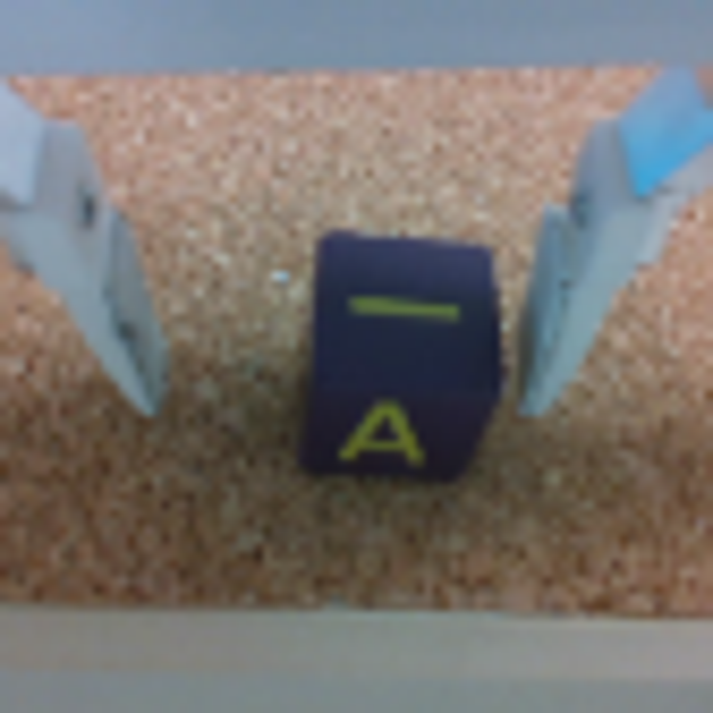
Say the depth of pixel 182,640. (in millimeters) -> 176 millimeters
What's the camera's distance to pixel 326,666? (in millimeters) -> 186 millimeters
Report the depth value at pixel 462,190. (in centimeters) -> 23.4 centimeters
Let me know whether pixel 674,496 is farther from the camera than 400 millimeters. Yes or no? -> No
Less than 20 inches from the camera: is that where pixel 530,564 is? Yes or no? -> Yes
